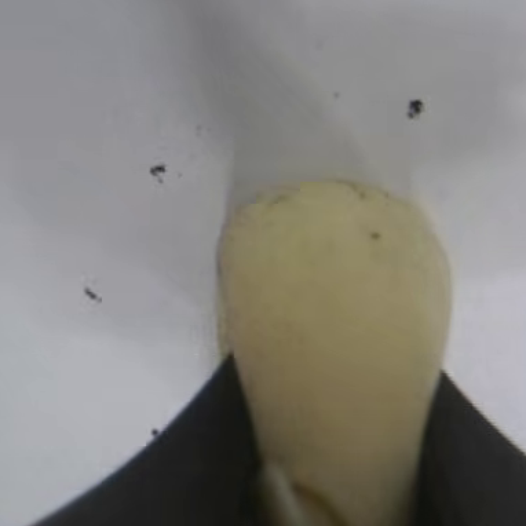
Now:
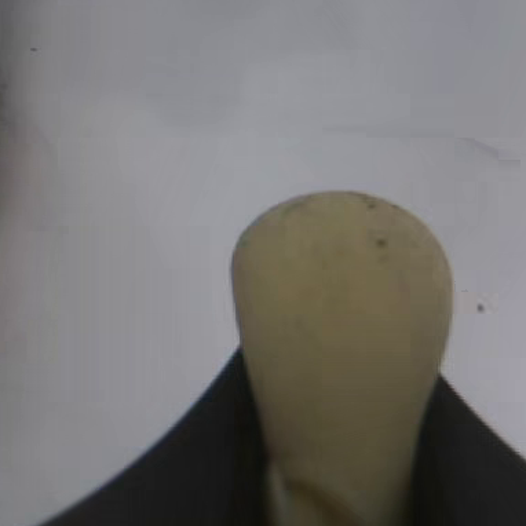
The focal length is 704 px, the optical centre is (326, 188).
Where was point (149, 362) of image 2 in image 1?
out of view
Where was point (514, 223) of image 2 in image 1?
out of view
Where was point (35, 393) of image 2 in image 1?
out of view
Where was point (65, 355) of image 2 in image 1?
out of view
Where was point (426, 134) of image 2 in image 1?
out of view
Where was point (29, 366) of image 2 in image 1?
out of view
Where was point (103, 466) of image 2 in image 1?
out of view
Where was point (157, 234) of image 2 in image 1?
out of view
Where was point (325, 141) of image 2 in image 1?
out of view
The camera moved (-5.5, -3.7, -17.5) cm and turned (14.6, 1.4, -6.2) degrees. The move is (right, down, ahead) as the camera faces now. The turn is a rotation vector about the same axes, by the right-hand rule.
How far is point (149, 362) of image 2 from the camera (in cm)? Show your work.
In image 1: out of view, so can't triangulate
Depth by eye: about 31.5 cm
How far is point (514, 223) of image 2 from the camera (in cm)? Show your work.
In image 1: out of view, so can't triangulate
Depth by eye: about 30.3 cm
